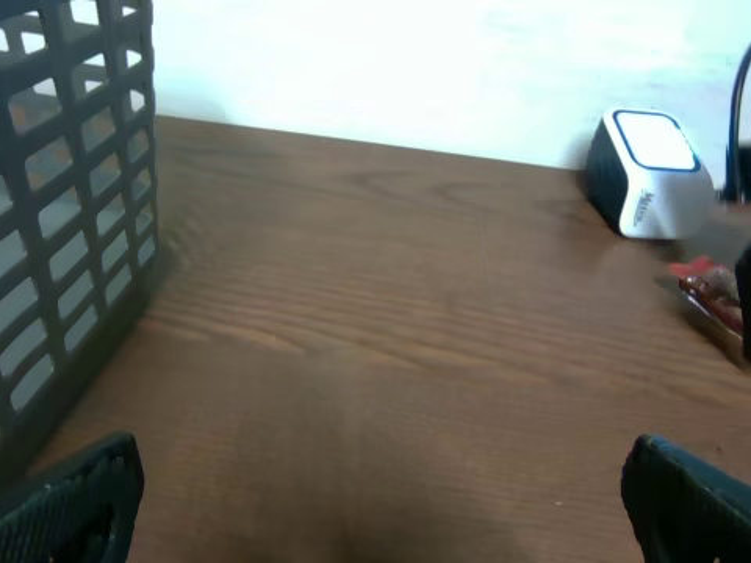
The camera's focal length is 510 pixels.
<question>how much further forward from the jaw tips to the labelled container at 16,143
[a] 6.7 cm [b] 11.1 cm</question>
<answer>b</answer>
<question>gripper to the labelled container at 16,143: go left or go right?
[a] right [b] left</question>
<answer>b</answer>
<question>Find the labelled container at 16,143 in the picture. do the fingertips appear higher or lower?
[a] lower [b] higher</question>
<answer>a</answer>
